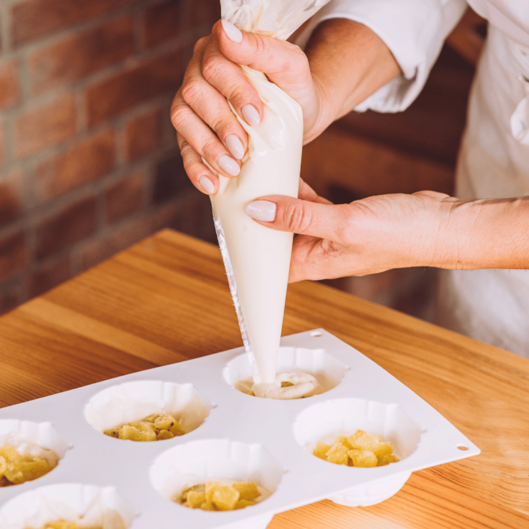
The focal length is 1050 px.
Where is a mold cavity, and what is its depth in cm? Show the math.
Position in the image: (215, 467)
Endpoints: (150, 471), (280, 465)
Apparent size = sqrt((280 - 150)^2 + (471 - 465)^2) = 130 px
Physical size: about 7.0 cm
Depth = focal length * physical size / apparent size = 1050 * 7.0 / 130 = 56.5 cm
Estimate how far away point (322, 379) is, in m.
0.654
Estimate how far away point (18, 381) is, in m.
0.649
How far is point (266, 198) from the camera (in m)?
0.587
